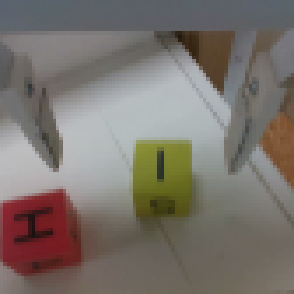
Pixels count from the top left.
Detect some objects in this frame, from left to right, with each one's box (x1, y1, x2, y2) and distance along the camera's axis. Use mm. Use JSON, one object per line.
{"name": "red letter block", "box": [4, 189, 80, 276], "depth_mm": 192}
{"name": "yellow letter block", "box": [133, 140, 192, 217], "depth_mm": 234}

